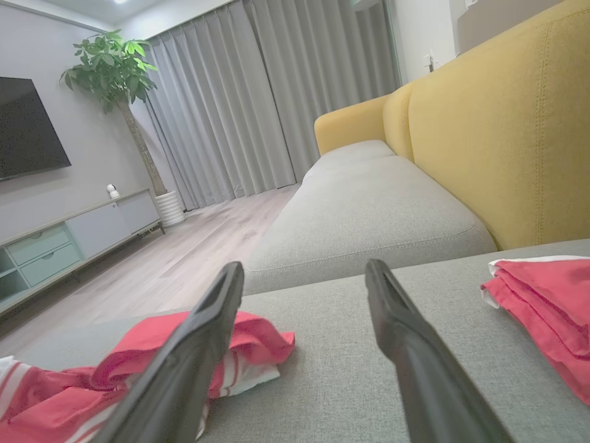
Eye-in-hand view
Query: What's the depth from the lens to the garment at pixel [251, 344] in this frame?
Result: Approximately 25 cm.
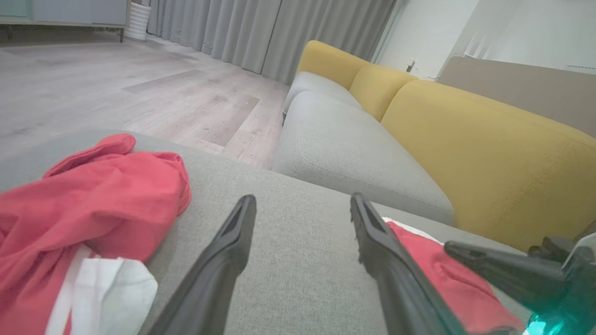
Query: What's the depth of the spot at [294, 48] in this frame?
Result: Approximately 349 cm.
